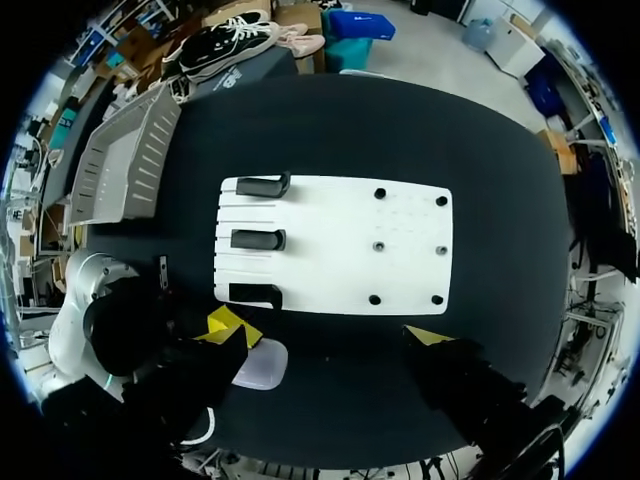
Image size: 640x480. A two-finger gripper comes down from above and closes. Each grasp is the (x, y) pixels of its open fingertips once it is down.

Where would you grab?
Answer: [[259, 273], [260, 309]]

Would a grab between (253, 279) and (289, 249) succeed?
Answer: No

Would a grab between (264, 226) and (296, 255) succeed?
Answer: No

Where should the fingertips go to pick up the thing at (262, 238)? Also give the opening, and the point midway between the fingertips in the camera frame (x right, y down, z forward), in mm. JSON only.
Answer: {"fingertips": [[263, 259], [264, 222]], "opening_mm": 42, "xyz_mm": [-69, -12, 235]}

